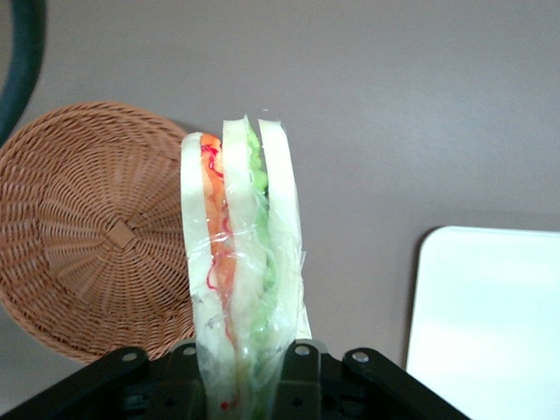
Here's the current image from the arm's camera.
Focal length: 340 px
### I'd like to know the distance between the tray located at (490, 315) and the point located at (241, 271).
That's roughly 0.402 m.

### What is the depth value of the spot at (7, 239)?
Looks like 0.387 m.

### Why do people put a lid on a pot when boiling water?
A lid traps heat, so the water boils sooner.

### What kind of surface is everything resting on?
A plain, smooth grey surface

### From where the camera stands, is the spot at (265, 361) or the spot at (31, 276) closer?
The spot at (265, 361), I think.

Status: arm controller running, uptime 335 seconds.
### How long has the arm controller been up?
335 seconds

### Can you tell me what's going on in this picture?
A black gripper is at a clear-wrapped sandwich-like item with white, orange-red and green layers, beside a round woven basket and a white rounded-corner object on a grey surface.

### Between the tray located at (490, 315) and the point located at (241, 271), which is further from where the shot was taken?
The tray is more distant.

